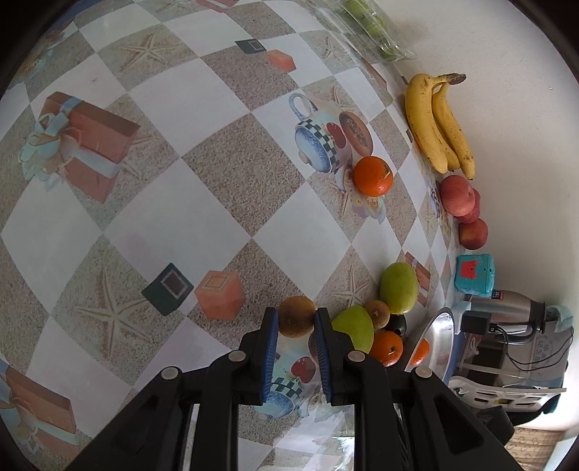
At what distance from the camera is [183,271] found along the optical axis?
11.2cm

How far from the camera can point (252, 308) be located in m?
0.136

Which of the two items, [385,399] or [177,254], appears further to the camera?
[177,254]

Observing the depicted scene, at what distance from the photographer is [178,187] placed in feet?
0.357

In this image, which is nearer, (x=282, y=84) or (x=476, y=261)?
(x=282, y=84)

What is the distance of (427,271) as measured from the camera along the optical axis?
281 mm

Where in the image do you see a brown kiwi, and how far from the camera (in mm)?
(297, 316), 122 mm

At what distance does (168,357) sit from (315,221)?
0.446ft

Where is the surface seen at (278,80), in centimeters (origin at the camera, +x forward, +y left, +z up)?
(14.2, 1.3, 14.5)

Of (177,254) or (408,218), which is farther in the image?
(408,218)

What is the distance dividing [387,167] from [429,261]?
184 mm

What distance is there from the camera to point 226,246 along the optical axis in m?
0.126

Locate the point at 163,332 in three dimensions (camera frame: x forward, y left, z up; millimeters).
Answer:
(104, 73, -43)

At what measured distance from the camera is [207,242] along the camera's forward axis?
120mm

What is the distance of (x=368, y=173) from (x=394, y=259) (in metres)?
0.105

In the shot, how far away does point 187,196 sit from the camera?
11.2cm

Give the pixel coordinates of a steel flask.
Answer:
(507, 317)

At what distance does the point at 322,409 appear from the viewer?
0.173 metres

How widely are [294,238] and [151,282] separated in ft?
0.316
